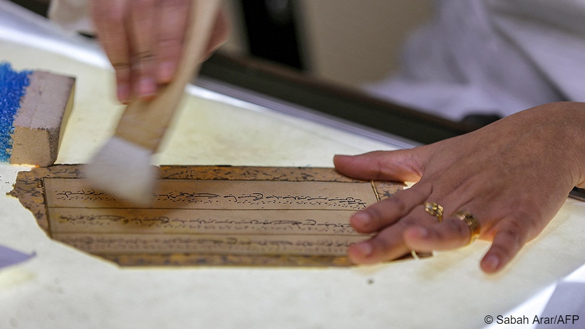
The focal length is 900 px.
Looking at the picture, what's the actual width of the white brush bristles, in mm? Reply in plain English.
roughly 39 millimeters

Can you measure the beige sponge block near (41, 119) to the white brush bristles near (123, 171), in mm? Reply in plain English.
I'd say 94 millimeters.

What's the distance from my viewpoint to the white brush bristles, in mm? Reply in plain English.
About 523 millimeters.

